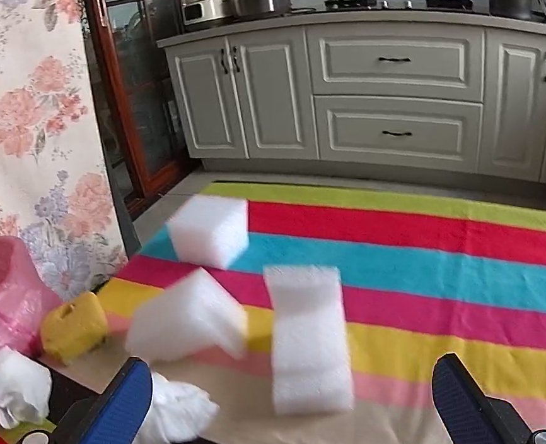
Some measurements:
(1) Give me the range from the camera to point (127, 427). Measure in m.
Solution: 0.089
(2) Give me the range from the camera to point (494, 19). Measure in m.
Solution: 1.160
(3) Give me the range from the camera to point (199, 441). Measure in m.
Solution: 0.232
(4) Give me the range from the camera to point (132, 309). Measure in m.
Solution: 0.364
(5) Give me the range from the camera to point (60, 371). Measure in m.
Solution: 0.303
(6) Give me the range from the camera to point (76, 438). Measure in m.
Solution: 0.069
